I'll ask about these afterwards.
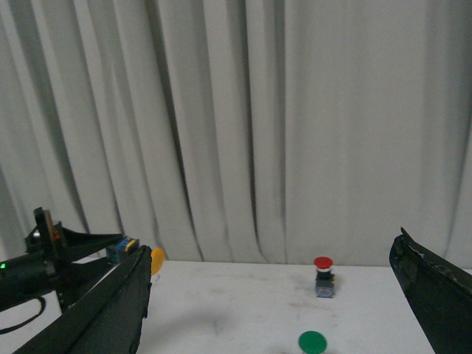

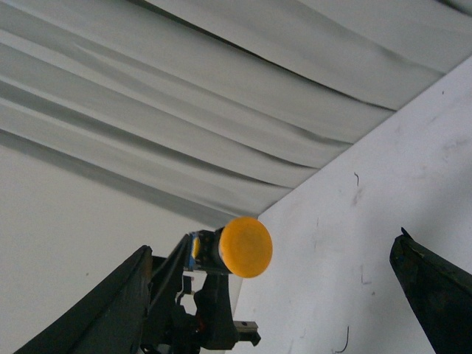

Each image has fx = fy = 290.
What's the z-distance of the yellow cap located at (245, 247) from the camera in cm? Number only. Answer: 19.4
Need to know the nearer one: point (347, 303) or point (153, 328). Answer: point (153, 328)
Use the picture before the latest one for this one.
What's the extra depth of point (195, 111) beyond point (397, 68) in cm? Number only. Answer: 12.7
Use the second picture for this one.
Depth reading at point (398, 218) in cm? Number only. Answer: 39.0
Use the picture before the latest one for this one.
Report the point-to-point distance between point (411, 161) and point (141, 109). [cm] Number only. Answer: 57.1
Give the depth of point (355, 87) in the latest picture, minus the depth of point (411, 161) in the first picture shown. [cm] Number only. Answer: -12.3
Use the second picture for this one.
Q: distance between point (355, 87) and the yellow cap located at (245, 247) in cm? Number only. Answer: 34.3
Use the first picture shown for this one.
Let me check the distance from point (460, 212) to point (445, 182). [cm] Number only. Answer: 6.6
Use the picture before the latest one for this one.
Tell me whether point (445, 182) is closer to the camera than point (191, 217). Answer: Yes.
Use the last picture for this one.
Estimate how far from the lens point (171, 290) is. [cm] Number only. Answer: 22.5
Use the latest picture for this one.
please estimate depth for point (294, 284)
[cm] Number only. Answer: 59.0
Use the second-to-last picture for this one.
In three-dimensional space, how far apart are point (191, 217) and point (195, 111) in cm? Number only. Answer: 27.2
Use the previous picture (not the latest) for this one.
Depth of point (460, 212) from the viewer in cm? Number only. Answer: 55.8
